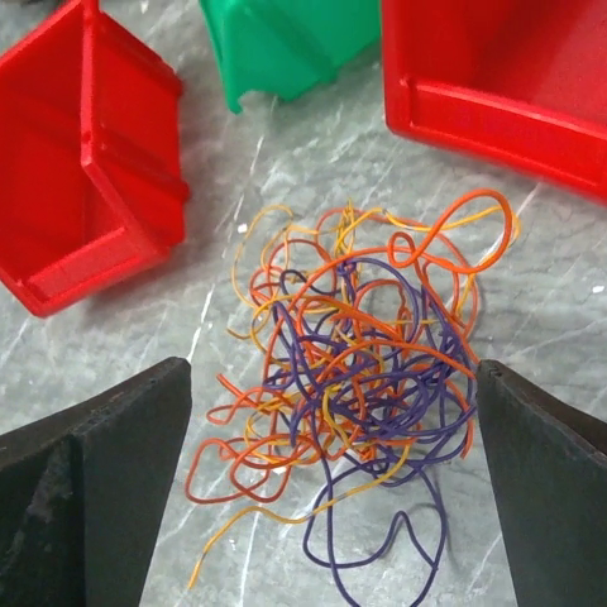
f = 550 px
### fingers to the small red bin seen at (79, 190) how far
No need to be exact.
352mm.

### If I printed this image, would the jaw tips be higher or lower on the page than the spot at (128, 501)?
Higher.

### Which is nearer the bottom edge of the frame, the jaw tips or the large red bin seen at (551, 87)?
The jaw tips.

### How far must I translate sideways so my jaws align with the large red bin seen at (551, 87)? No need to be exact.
Right by 99mm.

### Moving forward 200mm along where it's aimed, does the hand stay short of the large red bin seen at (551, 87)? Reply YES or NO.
NO.

